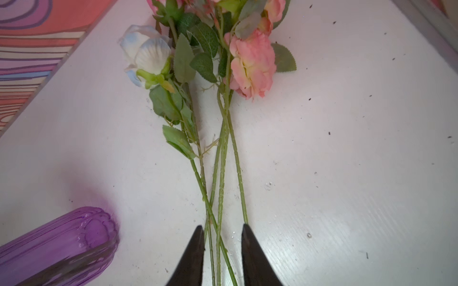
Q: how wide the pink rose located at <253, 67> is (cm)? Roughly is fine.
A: It's about 5 cm across.
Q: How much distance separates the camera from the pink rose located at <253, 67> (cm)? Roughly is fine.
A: Roughly 16 cm.
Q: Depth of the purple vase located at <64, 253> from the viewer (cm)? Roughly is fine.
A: 20 cm or so.
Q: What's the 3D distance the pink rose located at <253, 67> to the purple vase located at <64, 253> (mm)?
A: roughly 312 mm
